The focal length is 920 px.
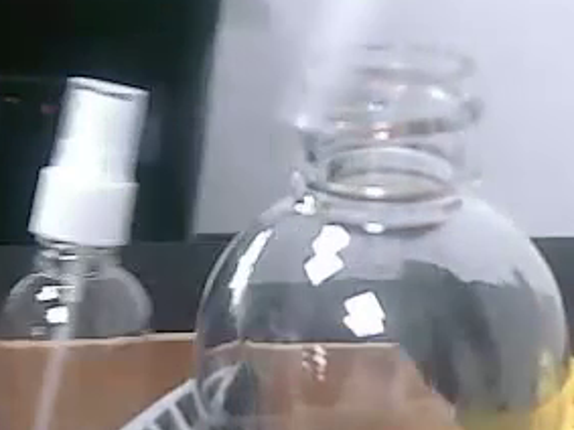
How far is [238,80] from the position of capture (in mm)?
1878

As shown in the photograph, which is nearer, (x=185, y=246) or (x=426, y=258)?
(x=426, y=258)

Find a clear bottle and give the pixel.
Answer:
(380, 353)

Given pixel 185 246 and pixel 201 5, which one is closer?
pixel 185 246

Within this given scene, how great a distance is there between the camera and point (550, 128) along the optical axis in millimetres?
1162

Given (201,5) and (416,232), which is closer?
(416,232)

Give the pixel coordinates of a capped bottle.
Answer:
(78, 262)

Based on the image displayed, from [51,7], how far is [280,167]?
551 mm

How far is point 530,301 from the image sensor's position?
0.334 ft

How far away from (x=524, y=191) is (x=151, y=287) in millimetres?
857

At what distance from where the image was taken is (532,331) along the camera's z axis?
0.101 meters

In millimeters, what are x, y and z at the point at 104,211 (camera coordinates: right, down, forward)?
(-50, -1, 259)

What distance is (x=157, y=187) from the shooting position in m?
1.935

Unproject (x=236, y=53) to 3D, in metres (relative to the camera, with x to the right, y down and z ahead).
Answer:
(-0.100, -0.322, 1.860)

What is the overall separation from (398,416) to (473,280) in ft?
0.055

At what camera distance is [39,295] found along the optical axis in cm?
26.5

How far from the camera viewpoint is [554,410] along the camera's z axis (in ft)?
0.339

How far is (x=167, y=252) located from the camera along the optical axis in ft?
1.638

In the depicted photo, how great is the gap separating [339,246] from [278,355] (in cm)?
1.4
